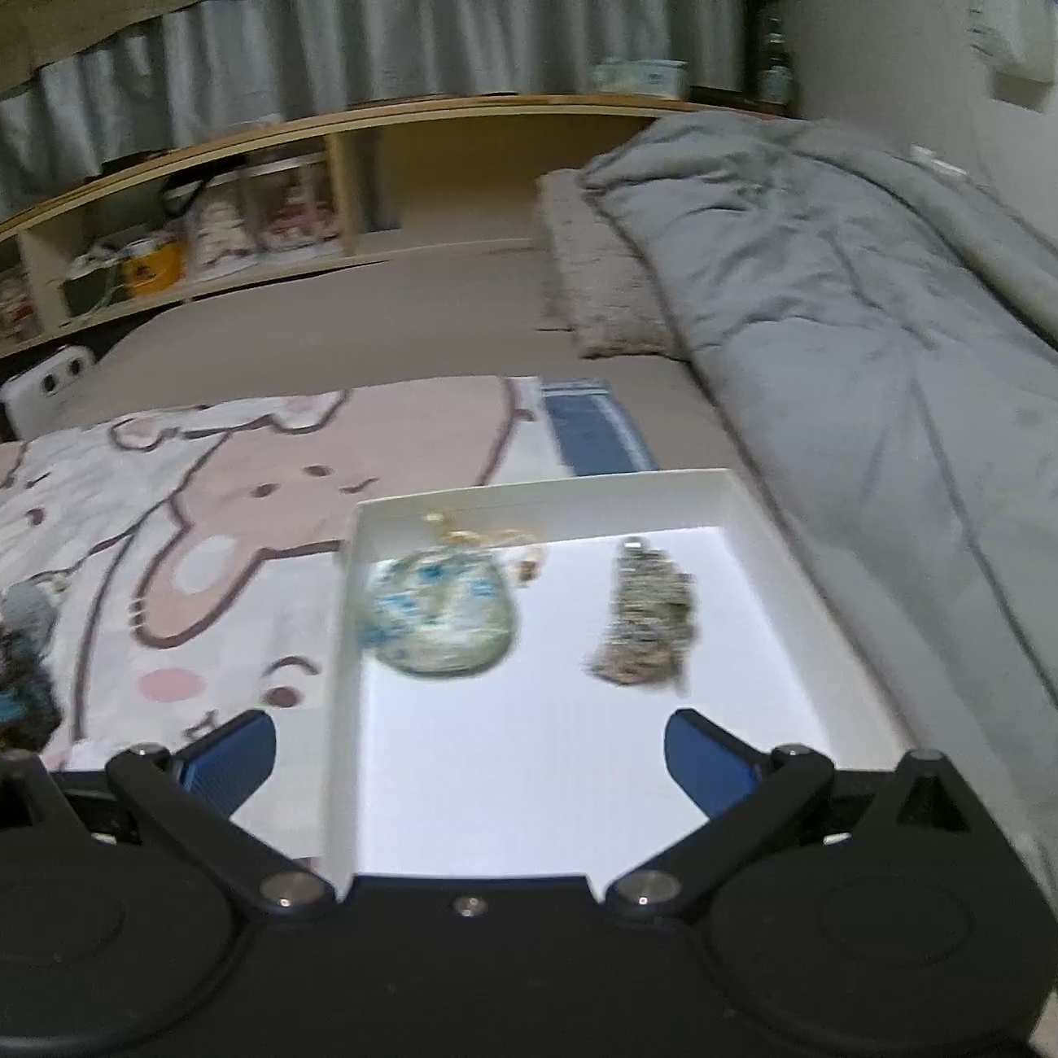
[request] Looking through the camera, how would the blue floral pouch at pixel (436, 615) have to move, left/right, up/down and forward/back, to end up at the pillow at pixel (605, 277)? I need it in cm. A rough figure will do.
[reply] right: 19 centimetres, up: 40 centimetres and forward: 36 centimetres
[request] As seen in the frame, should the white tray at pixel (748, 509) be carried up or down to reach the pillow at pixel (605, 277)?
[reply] up
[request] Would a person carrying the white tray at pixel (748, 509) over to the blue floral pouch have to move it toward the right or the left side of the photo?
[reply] left
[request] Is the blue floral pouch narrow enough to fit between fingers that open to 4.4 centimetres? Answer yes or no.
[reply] no
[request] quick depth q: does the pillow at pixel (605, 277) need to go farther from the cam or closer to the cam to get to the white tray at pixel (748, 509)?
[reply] closer
